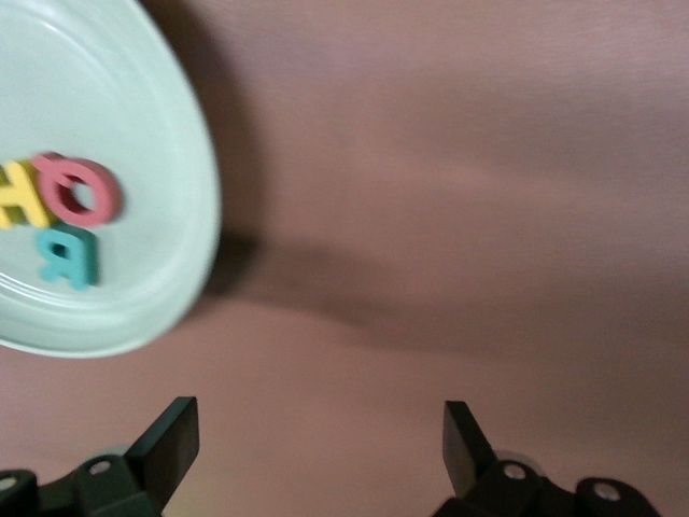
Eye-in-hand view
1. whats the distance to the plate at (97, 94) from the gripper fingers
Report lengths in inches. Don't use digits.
seven inches
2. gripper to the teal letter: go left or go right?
left
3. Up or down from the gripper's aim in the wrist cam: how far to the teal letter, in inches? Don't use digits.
up by three inches
